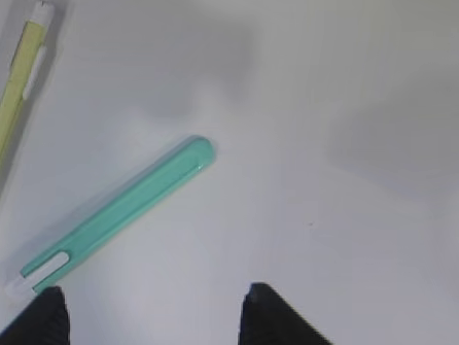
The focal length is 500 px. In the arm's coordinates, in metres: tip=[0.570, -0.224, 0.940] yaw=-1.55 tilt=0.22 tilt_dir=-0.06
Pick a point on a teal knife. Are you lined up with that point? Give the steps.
Teal knife: pixel (118, 214)
Spot straight below the gripper: (141, 186)
Offset right in the image: about -0.011 m
Offset up in the image: about -0.015 m
Image right, in the arm's axes = (cos(yaw), sin(yaw)) = (cos(-1.55), sin(-1.55)) = (0.021, -1.000)
Image up, in the arm's axes = (-sin(yaw), cos(yaw)) = (1.000, 0.021)
Move = offset right * image right + offset up * image up = -0.011 * (0.021, -1.000) + (-0.015) * (1.000, 0.021) = (-0.015, 0.011) m
New position = tip + move = (0.570, -0.224) + (-0.015, 0.011) = (0.555, -0.213) m
Length of the move = sqrt((-0.015)^2 + 0.011^2) = 0.019 m
Lined up (within 0.02 m)? 0.019 < 0.02, so yes
